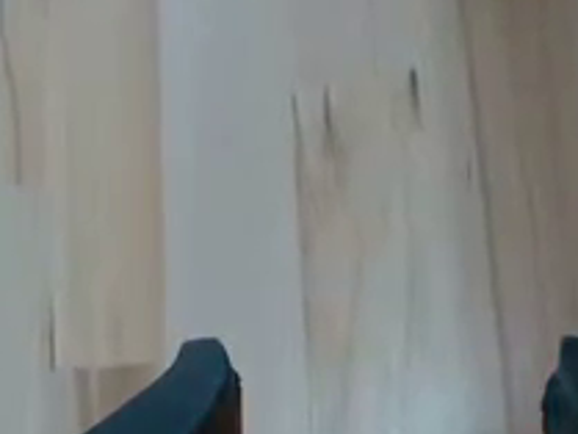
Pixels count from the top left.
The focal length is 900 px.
> Between the spot at (136, 244) and the spot at (454, 349), which is nearer the lens?
the spot at (454, 349)
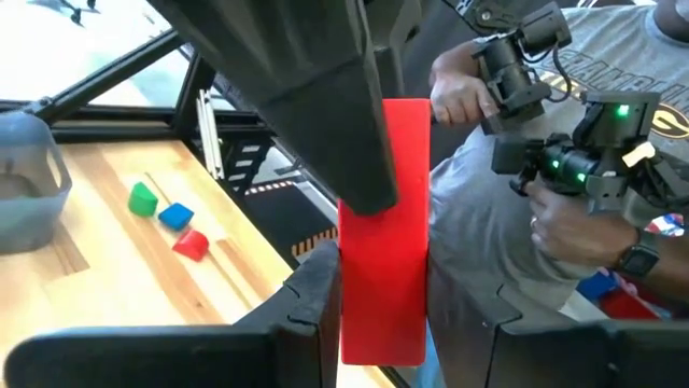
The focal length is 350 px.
> Between the spot at (482, 319) and the spot at (345, 254), which is nearer the lens?
the spot at (482, 319)
